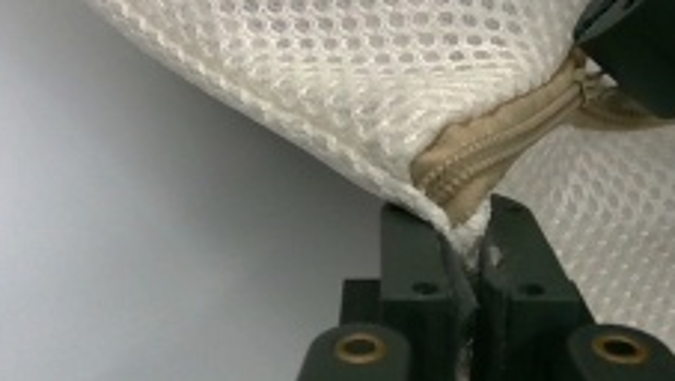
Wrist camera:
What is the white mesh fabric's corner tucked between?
the two dark gripper jaws
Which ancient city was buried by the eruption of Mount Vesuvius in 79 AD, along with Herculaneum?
Pompeii was buried along with Herculaneum when Mount Vesuvius erupted.
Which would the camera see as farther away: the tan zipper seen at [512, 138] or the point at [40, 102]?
The point at [40, 102].
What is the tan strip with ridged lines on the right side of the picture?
a zipper
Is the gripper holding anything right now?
Yes, it is pinching the edge of a white mesh fabric item near the end of its zipper.
